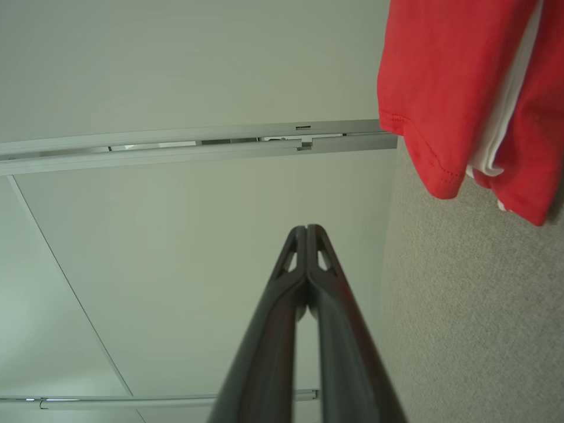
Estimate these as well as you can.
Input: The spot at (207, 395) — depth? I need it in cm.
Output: 106.5 cm
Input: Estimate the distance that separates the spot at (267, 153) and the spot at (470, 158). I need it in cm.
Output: 54.2 cm
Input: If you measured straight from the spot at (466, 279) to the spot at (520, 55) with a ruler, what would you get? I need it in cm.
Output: 15.2 cm
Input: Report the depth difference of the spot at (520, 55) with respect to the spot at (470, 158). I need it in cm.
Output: -3.0 cm
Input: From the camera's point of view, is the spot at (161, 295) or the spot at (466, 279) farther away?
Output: the spot at (161, 295)
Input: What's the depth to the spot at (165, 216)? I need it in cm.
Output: 73.4 cm
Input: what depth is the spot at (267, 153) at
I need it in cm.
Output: 65.3 cm
